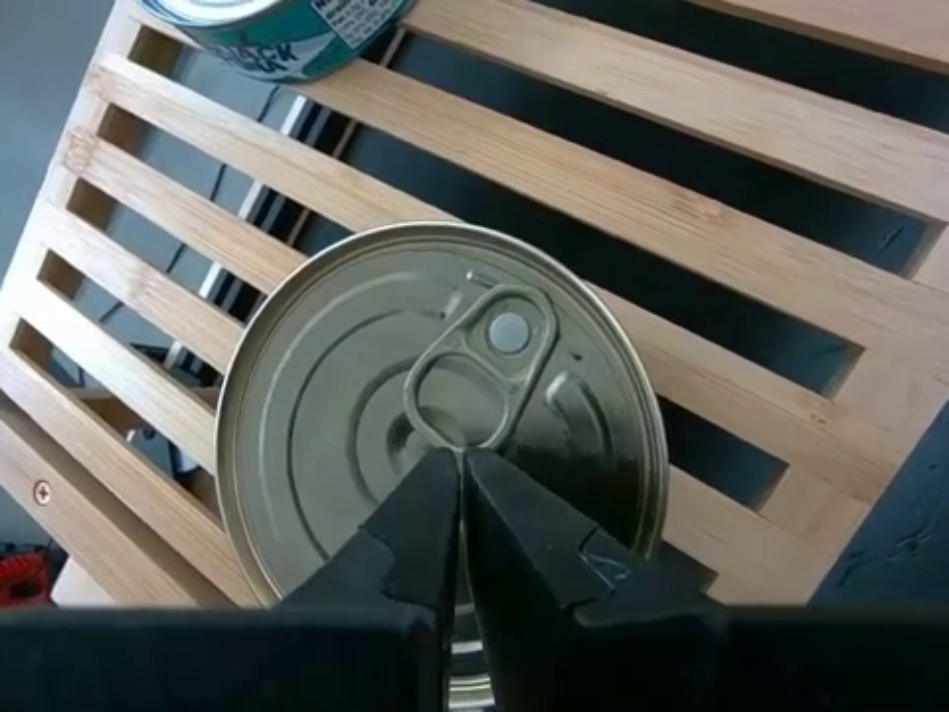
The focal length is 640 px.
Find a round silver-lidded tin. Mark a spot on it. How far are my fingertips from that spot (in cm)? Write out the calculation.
Where the fingertips would meet: at (460, 473), depth ≈ 11.0 cm
Round silver-lidded tin: at (431, 339), depth ≈ 12.3 cm
Ahead = object depth - fingertip depth = 12.3 - 11.0 = 1.3 cm
Right of the fingertips ≈ -0.4 cm
Down from the fingertips ≈ -2.3 cm
Total distance = √(ahead² + right² + down²) = √(1.3² + (-0.4)² + (-2.3)²) = 2.7 cm
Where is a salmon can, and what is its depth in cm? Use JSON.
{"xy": [287, 40], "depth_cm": 15.5}
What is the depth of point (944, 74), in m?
0.124
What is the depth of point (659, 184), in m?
0.139
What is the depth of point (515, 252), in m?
0.118
